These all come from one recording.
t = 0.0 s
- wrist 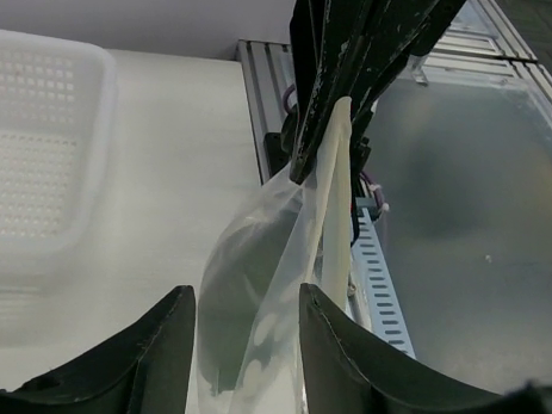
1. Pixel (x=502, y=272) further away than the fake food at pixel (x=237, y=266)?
Yes.
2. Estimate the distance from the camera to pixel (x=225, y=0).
68.0cm.
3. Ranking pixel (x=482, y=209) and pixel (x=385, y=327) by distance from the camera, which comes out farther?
Pixel (x=482, y=209).
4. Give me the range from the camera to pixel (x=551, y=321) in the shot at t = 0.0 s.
55.0cm.
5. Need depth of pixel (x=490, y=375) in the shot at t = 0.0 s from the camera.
48.6cm.
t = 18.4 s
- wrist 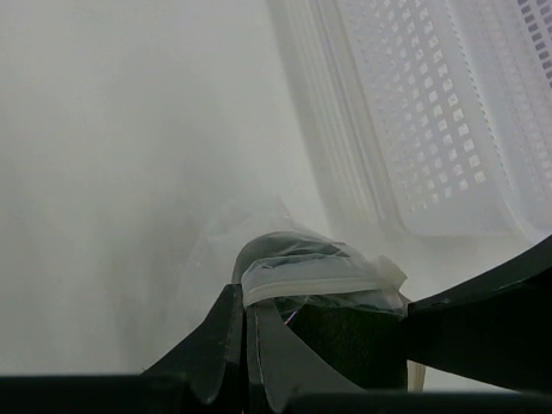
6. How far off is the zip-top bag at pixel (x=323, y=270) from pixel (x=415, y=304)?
5.2cm.
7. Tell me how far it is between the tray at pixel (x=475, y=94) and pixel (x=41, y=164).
24.9cm.
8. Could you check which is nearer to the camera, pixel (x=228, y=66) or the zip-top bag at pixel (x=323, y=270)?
The zip-top bag at pixel (x=323, y=270).
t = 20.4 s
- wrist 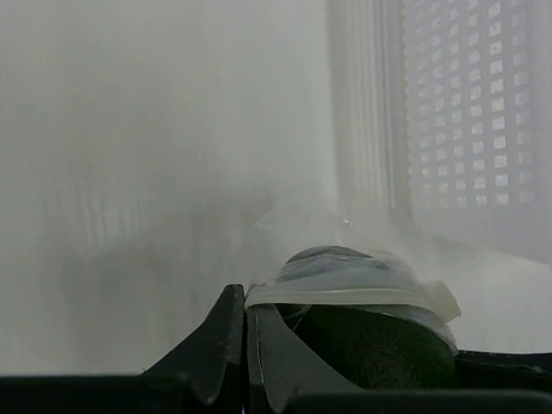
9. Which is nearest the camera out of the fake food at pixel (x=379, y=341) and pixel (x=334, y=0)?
The fake food at pixel (x=379, y=341).
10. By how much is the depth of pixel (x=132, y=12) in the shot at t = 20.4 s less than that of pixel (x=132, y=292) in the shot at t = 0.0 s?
23.6cm.
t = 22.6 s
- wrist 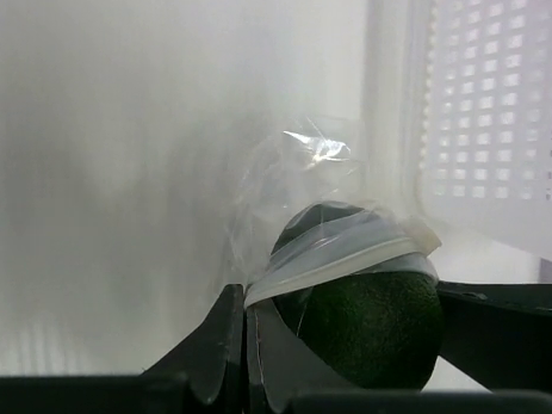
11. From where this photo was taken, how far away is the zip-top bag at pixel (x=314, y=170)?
24.2cm.
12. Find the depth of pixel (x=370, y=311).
13.9cm.
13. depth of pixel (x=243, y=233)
20.4cm.
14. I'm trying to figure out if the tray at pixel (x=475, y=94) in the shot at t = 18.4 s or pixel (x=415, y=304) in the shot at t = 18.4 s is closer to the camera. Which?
Pixel (x=415, y=304) in the shot at t = 18.4 s.
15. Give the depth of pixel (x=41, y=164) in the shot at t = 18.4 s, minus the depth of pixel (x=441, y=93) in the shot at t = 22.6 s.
-7.9cm.
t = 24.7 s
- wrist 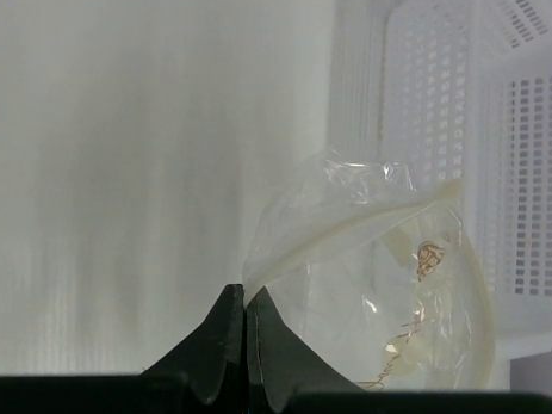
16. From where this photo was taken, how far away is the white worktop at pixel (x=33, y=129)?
22.5cm.
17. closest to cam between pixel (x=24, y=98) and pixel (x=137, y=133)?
Pixel (x=24, y=98).
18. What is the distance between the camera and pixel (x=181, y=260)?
28.4cm.
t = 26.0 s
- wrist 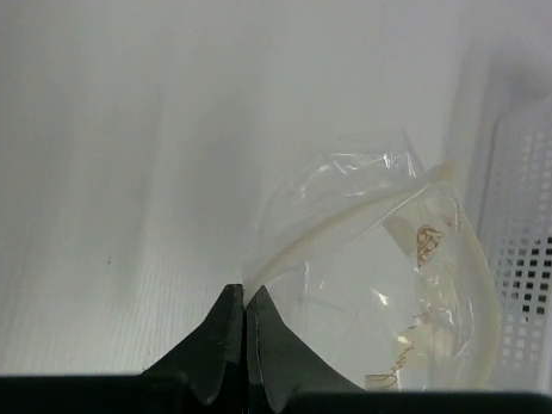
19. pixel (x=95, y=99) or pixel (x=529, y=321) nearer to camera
Pixel (x=95, y=99).
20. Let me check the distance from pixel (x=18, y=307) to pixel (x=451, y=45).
45.6cm.
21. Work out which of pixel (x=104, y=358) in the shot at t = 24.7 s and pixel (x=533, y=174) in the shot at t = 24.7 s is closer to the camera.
Pixel (x=104, y=358) in the shot at t = 24.7 s.
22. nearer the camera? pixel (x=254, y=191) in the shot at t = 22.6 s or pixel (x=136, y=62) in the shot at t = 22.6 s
Pixel (x=136, y=62) in the shot at t = 22.6 s.
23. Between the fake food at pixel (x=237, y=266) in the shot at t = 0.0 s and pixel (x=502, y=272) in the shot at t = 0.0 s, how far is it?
47.6cm.
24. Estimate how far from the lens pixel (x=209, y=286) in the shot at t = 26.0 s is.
32.2cm.
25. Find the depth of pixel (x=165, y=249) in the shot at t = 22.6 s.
17.6cm.
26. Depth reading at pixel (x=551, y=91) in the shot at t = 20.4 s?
24.3cm.
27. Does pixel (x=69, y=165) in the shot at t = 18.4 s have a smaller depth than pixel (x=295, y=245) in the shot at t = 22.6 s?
No.
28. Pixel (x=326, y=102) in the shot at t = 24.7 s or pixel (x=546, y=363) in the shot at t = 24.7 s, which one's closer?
Pixel (x=326, y=102) in the shot at t = 24.7 s.
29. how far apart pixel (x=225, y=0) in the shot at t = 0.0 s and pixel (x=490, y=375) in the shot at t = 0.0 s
58.7cm.
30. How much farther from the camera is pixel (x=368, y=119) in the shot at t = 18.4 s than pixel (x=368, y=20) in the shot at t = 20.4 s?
7.3cm.
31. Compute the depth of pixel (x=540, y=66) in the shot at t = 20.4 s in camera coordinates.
24.4cm.
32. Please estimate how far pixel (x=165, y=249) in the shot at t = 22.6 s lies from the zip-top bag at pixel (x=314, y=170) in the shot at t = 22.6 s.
9.7cm.
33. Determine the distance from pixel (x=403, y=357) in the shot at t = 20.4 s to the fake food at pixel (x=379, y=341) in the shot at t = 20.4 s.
0.8cm.
